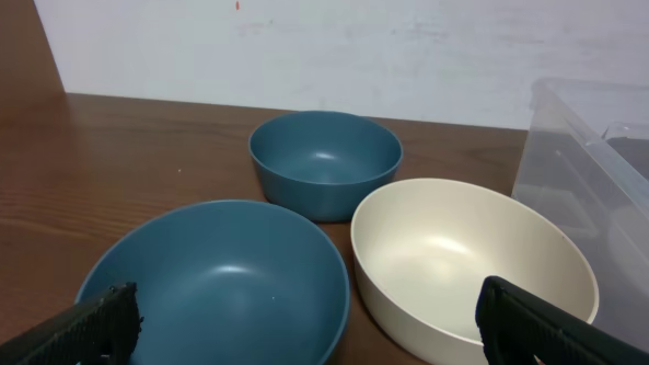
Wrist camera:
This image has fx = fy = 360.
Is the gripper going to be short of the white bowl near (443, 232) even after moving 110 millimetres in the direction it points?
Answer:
Yep
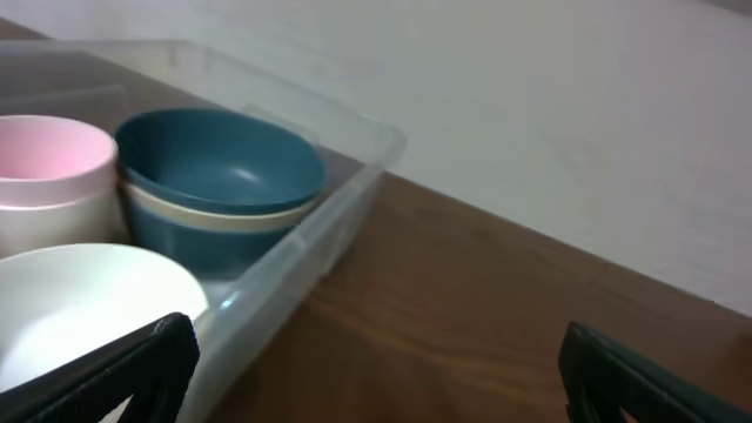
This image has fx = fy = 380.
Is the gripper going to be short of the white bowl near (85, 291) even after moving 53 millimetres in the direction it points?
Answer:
Yep
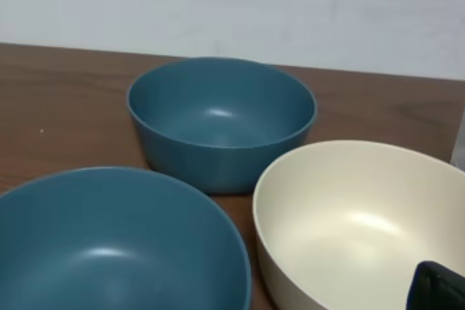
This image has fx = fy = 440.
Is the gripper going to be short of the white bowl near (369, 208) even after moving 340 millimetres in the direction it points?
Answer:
Nope
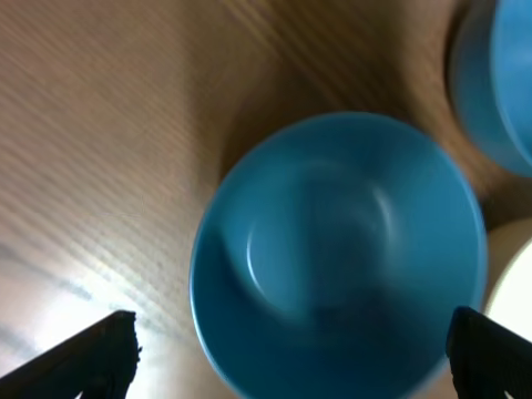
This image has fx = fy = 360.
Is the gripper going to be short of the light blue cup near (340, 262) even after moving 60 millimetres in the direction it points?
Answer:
Yep
